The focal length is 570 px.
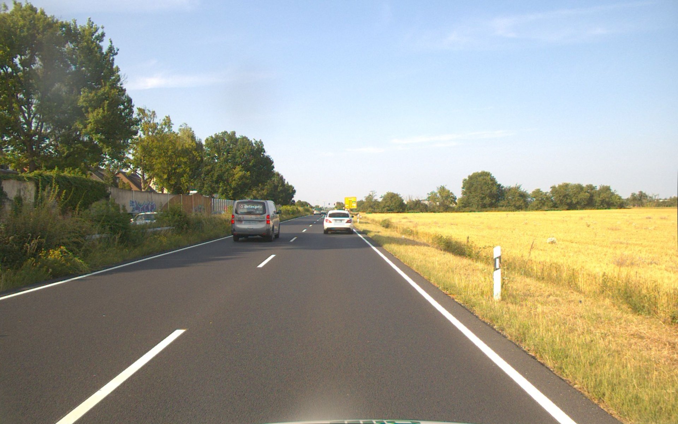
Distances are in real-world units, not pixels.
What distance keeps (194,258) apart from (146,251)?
8.69 feet

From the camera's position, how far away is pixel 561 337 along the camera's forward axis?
22.2 ft

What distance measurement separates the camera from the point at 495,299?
8894 millimetres

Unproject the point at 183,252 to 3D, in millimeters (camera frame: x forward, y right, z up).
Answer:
(19674, -5562, -1435)

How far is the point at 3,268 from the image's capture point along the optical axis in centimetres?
1112

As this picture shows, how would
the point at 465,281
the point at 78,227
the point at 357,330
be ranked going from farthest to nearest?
the point at 78,227 → the point at 465,281 → the point at 357,330

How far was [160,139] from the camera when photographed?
76572 mm

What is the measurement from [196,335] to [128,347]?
830 mm

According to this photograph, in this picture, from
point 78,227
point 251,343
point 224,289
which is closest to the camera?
point 251,343

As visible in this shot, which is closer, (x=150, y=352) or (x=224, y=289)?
(x=150, y=352)

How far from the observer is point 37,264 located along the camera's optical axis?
39.8 ft

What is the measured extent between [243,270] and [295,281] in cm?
243

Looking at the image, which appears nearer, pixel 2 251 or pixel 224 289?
pixel 224 289

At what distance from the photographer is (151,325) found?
24.2ft

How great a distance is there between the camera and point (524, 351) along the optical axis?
20.7 feet

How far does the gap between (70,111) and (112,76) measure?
14.6 feet

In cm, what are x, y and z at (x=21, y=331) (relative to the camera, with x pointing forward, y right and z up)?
(693, -393, -143)

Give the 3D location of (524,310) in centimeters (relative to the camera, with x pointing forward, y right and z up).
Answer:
(876, 277, -149)

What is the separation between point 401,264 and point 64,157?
139 ft

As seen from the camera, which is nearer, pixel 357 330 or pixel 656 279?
pixel 357 330

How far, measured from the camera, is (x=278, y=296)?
9.89 metres

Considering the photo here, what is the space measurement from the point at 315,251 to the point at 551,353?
1503cm

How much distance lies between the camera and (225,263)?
15.8 metres
